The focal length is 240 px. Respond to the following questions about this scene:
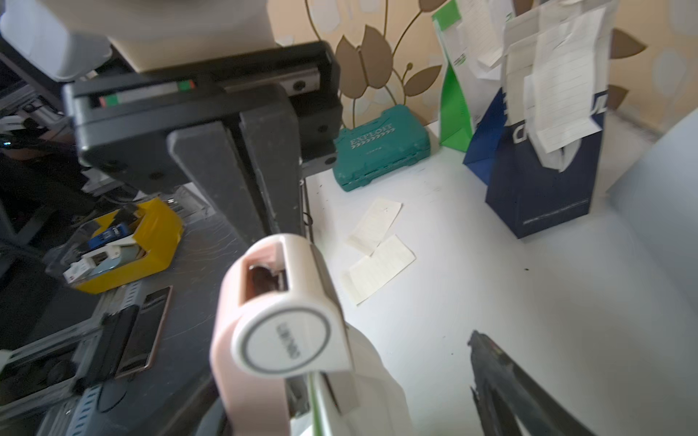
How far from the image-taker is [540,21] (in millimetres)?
276

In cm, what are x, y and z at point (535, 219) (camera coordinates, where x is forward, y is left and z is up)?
(39.2, -29.0, -0.9)

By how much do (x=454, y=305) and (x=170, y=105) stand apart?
411 millimetres

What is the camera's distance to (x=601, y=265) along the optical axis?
0.358 meters

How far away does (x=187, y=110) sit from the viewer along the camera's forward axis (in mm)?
96

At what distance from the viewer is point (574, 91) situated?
0.992 feet

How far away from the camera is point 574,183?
1.191ft

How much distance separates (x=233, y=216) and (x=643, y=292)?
1.642ft

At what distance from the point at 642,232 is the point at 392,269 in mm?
369

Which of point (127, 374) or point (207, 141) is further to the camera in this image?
point (127, 374)

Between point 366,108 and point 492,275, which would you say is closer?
point 492,275

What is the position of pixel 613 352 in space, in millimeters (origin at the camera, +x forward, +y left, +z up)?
(301, -319, -162)

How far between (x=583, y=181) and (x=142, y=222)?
2.917 ft

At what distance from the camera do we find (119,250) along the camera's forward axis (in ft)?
1.951

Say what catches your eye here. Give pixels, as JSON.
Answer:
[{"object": "stapler", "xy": [279, 332]}]

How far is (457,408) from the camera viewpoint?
31.5 cm

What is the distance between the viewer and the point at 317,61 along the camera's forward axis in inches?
4.87

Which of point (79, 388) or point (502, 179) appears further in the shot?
point (79, 388)
